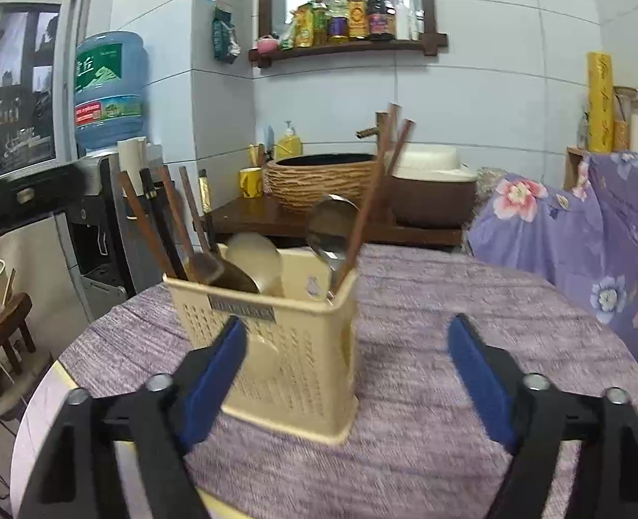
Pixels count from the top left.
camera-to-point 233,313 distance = 20.7 cm
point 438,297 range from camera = 44.3 cm
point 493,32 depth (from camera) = 79.5 cm
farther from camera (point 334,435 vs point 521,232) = Point 521,232
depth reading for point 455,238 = 70.9 cm
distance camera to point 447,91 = 95.8 cm
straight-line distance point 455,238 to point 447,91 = 62.7 cm
